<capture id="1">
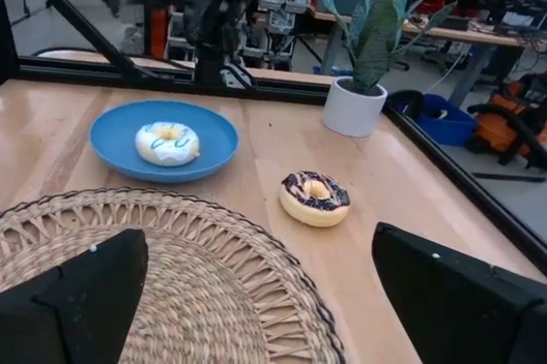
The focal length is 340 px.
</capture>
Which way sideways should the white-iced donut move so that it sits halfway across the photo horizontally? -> right
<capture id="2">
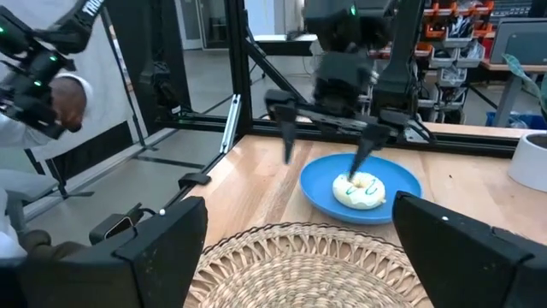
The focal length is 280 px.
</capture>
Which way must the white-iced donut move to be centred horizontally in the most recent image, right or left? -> left
